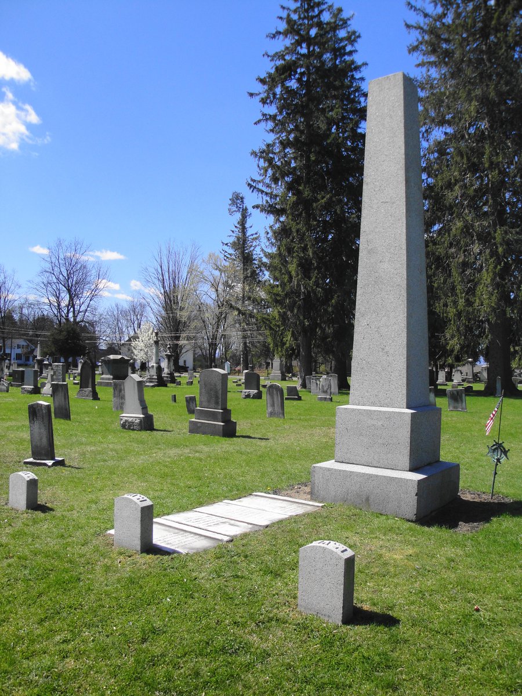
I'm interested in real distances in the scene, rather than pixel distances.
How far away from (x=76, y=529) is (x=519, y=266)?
81.6 ft

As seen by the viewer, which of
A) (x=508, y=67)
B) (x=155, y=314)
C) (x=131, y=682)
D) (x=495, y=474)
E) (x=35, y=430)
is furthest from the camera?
(x=155, y=314)

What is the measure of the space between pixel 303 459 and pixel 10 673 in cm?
706

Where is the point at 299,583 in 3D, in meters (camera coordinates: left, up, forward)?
(-0.28, -1.68, 3.73)

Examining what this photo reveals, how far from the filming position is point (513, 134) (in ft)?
82.5

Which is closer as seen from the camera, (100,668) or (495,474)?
(100,668)

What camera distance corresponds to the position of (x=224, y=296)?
5434cm

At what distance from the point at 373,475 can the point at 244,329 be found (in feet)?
158

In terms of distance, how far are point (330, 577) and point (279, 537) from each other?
1640 millimetres

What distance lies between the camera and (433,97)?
26484 mm

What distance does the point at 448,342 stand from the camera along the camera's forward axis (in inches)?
1089

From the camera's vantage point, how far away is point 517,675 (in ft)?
9.83

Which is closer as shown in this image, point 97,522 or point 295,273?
point 97,522

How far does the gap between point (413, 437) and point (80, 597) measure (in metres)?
3.76

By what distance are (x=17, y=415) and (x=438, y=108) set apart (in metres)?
24.4

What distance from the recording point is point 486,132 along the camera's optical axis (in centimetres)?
2556

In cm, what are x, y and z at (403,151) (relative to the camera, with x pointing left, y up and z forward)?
(-173, 239, 636)

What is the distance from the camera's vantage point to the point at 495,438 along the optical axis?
1247 centimetres

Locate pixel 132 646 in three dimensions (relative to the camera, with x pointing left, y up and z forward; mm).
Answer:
(804, -1872, 3273)

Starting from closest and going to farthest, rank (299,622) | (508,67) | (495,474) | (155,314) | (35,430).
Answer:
1. (299,622)
2. (495,474)
3. (35,430)
4. (508,67)
5. (155,314)

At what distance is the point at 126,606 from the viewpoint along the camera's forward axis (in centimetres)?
374

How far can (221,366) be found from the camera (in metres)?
57.6
